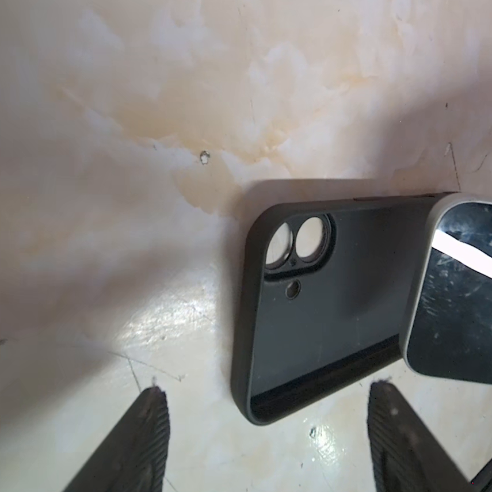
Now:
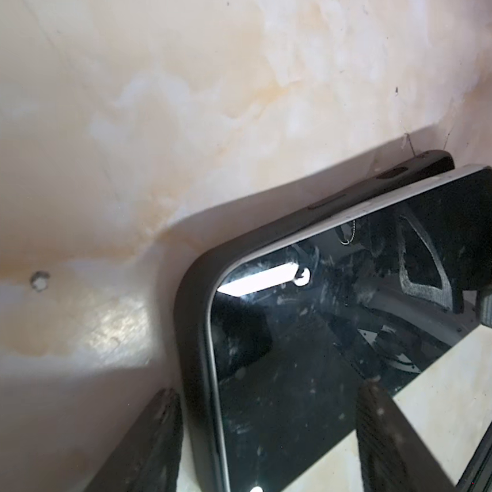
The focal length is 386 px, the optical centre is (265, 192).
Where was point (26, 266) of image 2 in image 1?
[200, 145]
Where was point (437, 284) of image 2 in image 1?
moved
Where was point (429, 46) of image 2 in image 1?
[477, 78]
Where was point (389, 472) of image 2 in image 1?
on the gripper
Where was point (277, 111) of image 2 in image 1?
[358, 94]
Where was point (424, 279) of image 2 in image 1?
moved
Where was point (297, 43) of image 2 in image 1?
[379, 48]
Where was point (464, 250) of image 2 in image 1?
moved
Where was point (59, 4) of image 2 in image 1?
out of view
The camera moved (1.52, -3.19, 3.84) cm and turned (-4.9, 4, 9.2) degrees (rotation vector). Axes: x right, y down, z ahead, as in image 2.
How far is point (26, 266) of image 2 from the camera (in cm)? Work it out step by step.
Same point in image 1: (200, 145)
Lens distortion: small
Corrected for the turn = (200, 145) rotated by (4.9, -4, -9.2) degrees = (161, 124)
Disparity in y = 124 - 266 = -142 px
Pixels from centre = 124 - 192 = -68 px
Depth = (focal length * move down - pixels from centre * move ahead) / disparity = (386 * (-3.19) - (-68) * 3.84) / (-142) = (-1231.34 - (-261.12)) / (-142) = -970.22 / (-142) = 6.8 cm
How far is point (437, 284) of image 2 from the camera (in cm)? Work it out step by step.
Same point in image 1: it moved, so can't triangulate
Depth ≈ 15.2 cm
